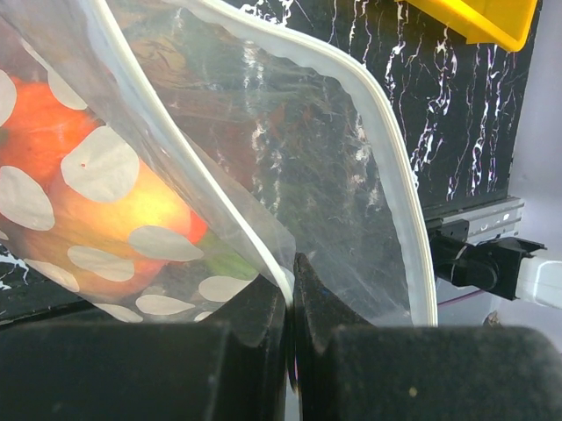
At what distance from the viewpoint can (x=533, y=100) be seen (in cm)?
66.2

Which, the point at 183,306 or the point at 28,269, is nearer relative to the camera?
the point at 183,306

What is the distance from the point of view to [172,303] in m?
0.143

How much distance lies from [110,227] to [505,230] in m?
0.755

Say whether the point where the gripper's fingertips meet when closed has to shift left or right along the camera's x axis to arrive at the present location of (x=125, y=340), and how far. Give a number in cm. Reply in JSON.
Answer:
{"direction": "left", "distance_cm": 1.7}

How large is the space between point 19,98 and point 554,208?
0.795 meters

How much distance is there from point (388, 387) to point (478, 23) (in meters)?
0.484

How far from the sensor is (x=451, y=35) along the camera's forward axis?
48.0cm

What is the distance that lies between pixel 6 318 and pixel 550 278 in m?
0.519

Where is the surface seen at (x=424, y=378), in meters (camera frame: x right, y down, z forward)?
(0.012, 0.014, 0.030)

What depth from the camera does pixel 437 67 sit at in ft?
1.575

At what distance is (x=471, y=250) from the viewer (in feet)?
1.594

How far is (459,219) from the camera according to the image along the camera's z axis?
0.599 metres

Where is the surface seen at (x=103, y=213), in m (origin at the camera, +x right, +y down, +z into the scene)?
(-0.059, 0.001, 0.129)

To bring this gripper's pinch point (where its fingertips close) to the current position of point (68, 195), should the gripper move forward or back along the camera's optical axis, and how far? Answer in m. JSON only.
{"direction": "back", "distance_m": 0.022}

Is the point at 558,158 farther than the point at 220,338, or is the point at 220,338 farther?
the point at 558,158

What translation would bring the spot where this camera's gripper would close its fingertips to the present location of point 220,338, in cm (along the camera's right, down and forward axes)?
(-1.0, -0.7, -11.2)

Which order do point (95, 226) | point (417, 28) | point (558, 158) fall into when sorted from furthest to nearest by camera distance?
1. point (558, 158)
2. point (417, 28)
3. point (95, 226)

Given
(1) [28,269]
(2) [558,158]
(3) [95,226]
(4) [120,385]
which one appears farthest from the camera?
(2) [558,158]

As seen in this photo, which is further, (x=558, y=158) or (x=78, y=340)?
(x=558, y=158)

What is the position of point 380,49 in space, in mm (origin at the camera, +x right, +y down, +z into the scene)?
(111, -180, 419)

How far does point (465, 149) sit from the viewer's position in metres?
0.564

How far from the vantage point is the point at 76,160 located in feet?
0.414

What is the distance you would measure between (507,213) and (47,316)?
2.393 ft

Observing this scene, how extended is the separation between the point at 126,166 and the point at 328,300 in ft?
0.268

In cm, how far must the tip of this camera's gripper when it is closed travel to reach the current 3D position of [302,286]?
4.6

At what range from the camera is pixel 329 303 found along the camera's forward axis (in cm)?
9.1
